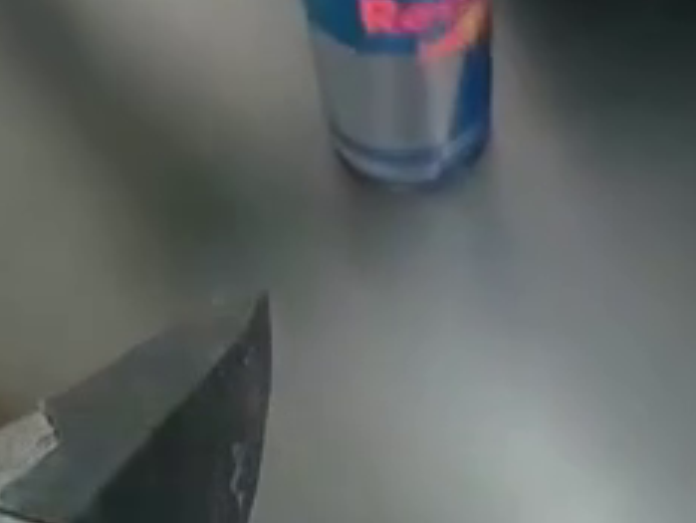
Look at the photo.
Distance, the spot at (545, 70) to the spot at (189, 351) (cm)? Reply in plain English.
They're about 25.7 centimeters apart.

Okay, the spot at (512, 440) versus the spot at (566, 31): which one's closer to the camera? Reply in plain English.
The spot at (512, 440), by the look of it.

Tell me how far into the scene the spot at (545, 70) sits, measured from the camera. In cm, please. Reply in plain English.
Somewhere near 32.2 centimeters.

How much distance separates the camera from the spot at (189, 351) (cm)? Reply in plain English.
Estimated at 8.9 centimeters.

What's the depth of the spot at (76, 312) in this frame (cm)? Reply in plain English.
The camera is 29.8 centimeters from the spot at (76, 312).

